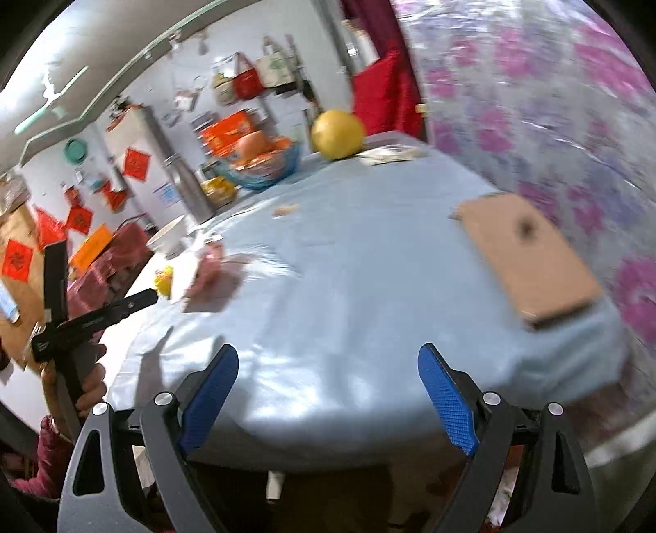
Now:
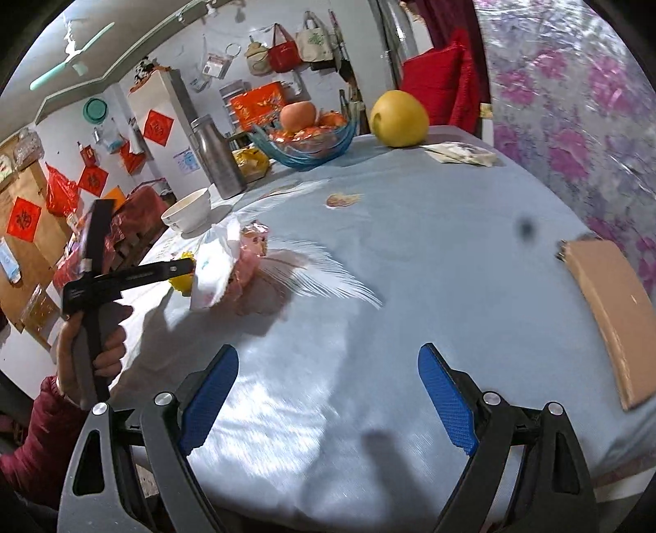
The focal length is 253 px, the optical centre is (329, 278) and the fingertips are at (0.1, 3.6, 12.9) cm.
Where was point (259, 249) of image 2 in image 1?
[219, 254]
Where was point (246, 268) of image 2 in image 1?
[210, 270]
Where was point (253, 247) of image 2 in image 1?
[214, 253]
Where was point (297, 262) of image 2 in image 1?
[248, 260]
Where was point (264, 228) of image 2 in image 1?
[221, 235]
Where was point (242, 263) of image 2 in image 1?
[206, 266]
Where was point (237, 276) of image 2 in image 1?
[202, 275]
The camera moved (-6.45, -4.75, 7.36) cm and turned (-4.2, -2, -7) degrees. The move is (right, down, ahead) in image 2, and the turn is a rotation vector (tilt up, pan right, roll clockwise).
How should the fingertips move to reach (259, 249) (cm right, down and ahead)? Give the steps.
Same point in image 1: (219, 254)
Lens distortion: too large to triangulate
Depth by eye: about 26.6 cm
Right of the camera: about -7.6 cm
Down from the camera: about -3.2 cm
From the fingertips = (right, down, depth) - fingertips = (-7.6, -3.2, 26.6) - (0.1, 3.6, 12.9) = (-7.7, -6.8, 13.7) cm
Would closing now pinch that exact spot? no
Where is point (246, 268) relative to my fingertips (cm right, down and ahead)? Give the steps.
Same point in image 1: (210, 270)
Lens distortion: too large to triangulate
Depth by eye: about 26.3 cm
Right of the camera: about -9.0 cm
Down from the camera: about -1.1 cm
From the fingertips = (right, down, depth) - fingertips = (-9.0, -1.1, 26.3) - (0.1, 3.6, 12.9) = (-9.1, -4.7, 13.4) cm
Would closing now pinch that exact spot? no
